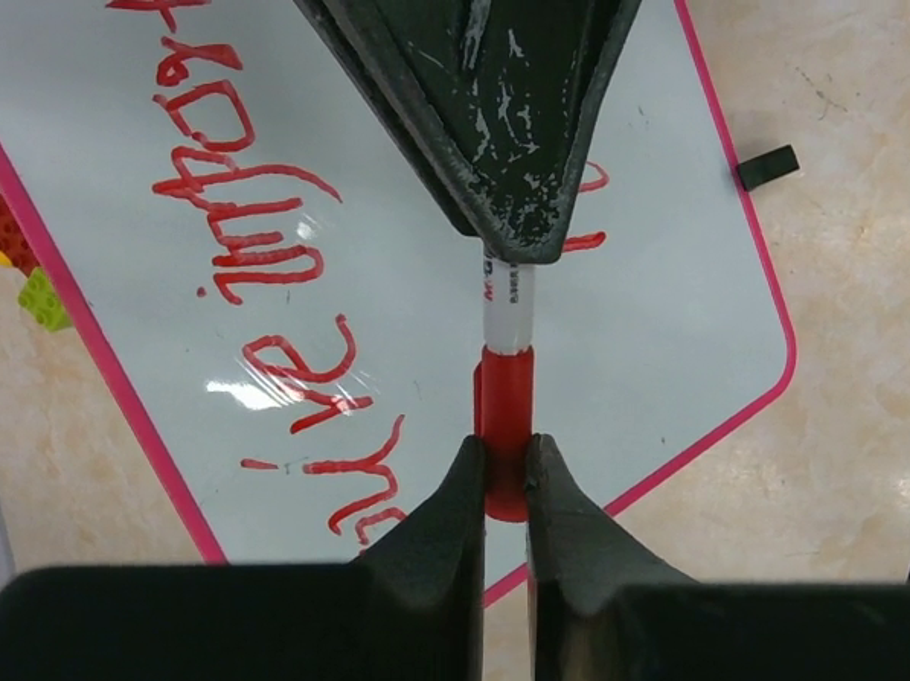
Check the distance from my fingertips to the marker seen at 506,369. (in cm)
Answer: 2.5 cm
